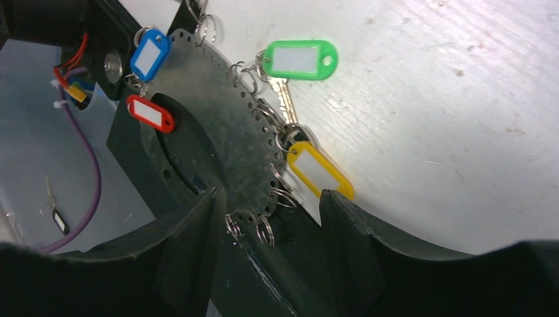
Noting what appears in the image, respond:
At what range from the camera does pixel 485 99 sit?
12.5 cm

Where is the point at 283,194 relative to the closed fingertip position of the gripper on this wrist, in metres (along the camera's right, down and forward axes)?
(0.007, 0.006, 0.041)

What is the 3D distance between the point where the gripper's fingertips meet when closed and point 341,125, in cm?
5.6

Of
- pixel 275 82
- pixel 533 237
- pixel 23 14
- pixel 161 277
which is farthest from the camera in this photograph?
pixel 23 14

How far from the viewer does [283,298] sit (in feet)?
0.663

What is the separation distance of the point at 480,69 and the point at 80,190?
42.8cm

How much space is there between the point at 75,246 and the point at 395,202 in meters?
0.436

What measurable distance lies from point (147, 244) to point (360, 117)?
0.123 metres

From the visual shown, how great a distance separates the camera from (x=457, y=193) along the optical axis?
136 mm

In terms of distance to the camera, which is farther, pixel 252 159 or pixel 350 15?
pixel 252 159

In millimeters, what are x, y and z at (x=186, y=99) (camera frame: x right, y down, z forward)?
(-72, -47, 228)

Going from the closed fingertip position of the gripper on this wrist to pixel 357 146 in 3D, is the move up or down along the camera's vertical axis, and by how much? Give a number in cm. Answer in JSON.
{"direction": "up", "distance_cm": 2.5}

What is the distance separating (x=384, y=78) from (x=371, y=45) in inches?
0.73

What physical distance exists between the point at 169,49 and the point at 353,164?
0.568ft

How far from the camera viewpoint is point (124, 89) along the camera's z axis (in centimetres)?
27.6

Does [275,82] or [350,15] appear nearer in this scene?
[350,15]

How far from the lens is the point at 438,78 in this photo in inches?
5.26

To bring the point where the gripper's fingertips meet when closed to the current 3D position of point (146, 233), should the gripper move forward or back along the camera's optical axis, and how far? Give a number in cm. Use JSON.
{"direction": "back", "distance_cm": 6.5}

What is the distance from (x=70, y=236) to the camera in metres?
0.275

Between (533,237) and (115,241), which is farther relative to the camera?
(533,237)

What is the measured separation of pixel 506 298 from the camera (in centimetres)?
3.6

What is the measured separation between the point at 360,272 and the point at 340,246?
0.024 m

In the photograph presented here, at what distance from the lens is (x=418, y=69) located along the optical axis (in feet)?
0.451

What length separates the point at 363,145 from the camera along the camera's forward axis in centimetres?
15.8

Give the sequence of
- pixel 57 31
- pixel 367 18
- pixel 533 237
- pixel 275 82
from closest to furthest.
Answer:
pixel 533 237, pixel 367 18, pixel 275 82, pixel 57 31

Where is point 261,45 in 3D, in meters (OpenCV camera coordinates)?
(-0.010, -0.073, 0.185)

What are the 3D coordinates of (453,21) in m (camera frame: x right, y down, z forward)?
(0.079, -0.061, 0.127)
